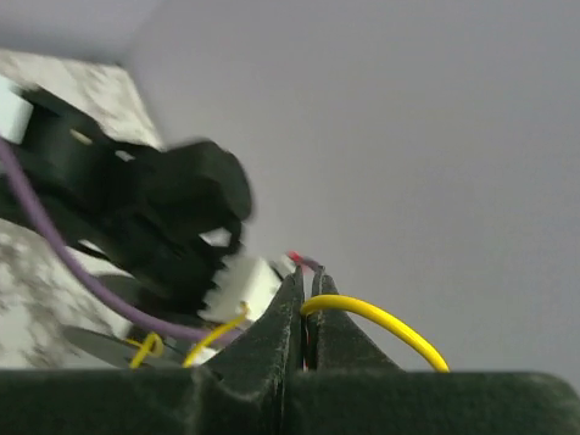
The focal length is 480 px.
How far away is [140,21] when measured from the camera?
3.058ft

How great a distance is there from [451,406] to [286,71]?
76.3cm

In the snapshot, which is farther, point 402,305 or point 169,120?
point 169,120

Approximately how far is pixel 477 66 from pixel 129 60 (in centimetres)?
69.7

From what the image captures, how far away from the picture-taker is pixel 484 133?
578 mm

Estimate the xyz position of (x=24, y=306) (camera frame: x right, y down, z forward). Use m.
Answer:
(-0.335, 0.113, 0.631)

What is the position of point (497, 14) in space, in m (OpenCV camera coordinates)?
(0.247, -0.243, 0.548)

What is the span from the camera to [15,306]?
624 millimetres

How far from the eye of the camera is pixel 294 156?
2.510 feet

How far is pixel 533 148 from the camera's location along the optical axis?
0.545m

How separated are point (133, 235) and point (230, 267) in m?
0.094

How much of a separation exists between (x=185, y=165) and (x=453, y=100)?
0.399m

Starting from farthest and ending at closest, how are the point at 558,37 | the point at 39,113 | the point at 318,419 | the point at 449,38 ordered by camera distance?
the point at 449,38 → the point at 558,37 → the point at 39,113 → the point at 318,419

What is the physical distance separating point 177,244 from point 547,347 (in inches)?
18.13

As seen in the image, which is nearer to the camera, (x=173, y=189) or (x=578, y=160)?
(x=173, y=189)

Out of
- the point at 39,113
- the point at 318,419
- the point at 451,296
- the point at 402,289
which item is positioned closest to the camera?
the point at 318,419

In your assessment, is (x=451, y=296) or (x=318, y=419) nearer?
(x=318, y=419)

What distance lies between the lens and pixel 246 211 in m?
0.367

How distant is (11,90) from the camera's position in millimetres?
301

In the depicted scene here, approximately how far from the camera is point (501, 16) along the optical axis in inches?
21.53

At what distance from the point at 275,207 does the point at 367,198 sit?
17.4 cm

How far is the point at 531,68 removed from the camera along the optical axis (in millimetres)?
533

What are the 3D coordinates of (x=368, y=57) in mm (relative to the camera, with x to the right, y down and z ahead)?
(110, -224, 664)
